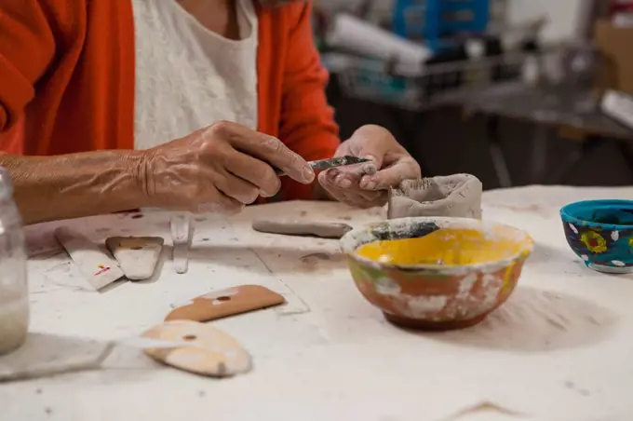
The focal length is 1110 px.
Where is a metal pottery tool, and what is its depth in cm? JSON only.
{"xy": [334, 163], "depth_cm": 102.3}
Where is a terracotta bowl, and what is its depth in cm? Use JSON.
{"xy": [436, 269], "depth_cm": 80.2}
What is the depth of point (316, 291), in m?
0.914
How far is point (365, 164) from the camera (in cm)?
105.7
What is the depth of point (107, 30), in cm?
114.5
